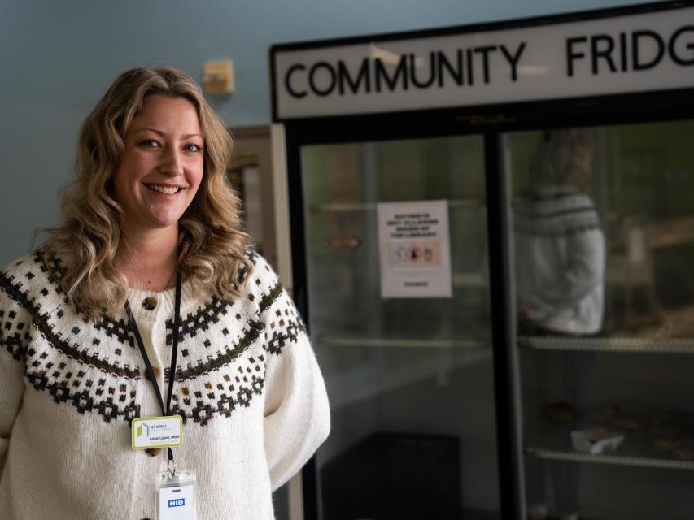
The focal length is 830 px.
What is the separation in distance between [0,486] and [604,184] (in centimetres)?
239

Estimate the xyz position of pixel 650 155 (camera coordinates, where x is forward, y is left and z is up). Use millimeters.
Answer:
(3087, -1135, 391)

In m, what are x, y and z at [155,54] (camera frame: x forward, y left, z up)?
(3.80, 0.88, 0.95)

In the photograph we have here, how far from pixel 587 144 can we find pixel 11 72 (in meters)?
2.79

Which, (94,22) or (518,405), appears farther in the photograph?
(94,22)

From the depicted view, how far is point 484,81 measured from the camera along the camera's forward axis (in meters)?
2.67

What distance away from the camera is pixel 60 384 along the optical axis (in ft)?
5.42

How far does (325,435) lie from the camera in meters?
2.03

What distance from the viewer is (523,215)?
3203 mm

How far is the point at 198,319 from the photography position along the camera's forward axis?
1.78m

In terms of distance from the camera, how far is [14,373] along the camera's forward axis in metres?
1.70

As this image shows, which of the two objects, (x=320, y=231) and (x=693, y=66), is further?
(x=320, y=231)

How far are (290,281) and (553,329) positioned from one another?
1.01m

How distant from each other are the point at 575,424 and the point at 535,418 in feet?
0.52

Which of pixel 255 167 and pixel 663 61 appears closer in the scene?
pixel 663 61

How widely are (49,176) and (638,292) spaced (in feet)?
9.15

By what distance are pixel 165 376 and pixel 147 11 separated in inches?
101

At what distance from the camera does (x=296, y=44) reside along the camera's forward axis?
2861 mm

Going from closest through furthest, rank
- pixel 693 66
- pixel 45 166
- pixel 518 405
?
pixel 693 66 < pixel 518 405 < pixel 45 166

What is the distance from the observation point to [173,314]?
1.76m

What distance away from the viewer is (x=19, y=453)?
172 cm

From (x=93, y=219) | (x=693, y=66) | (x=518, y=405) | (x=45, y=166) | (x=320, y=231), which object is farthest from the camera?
(x=45, y=166)

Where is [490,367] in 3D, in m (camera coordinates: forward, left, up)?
(3.44, -0.60, -0.45)
